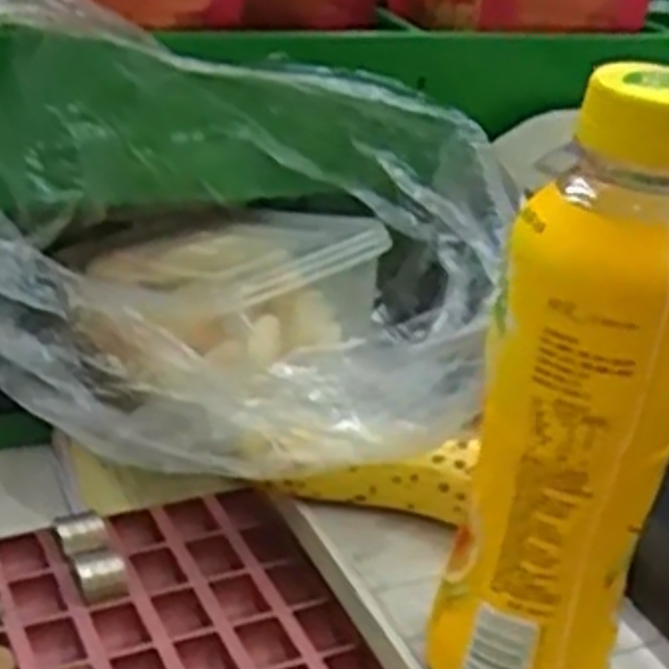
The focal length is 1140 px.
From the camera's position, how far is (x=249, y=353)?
0.524 m

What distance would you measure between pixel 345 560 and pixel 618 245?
191 millimetres

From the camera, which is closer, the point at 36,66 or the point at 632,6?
the point at 36,66

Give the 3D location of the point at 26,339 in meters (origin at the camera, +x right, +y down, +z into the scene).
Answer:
(-0.134, 0.002, 0.488)

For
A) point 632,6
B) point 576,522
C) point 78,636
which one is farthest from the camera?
point 632,6

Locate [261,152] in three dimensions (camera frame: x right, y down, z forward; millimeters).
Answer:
(-37, -91, 573)

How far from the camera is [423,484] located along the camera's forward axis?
0.481 meters

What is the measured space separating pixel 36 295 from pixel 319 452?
13.9cm

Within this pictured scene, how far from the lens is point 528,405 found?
34.2 centimetres

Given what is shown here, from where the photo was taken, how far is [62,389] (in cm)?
47.3

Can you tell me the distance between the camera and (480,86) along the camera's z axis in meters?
0.642

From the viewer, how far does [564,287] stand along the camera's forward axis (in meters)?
0.328

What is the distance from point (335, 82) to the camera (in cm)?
50.9

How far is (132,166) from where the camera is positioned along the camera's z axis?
53.7 centimetres

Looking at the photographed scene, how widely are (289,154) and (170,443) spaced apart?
0.573 ft

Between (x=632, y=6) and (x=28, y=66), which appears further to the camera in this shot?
(x=632, y=6)

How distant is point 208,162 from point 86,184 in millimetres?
76

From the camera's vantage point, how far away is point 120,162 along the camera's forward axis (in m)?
0.528

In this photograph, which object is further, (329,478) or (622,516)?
(329,478)

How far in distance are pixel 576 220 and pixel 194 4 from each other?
0.293 metres

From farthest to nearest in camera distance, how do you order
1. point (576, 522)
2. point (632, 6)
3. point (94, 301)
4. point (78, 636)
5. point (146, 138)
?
1. point (632, 6)
2. point (146, 138)
3. point (94, 301)
4. point (78, 636)
5. point (576, 522)

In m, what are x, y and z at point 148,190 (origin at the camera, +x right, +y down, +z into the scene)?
(-0.092, -0.071, 0.559)

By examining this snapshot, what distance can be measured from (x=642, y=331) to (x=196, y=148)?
30.4 centimetres
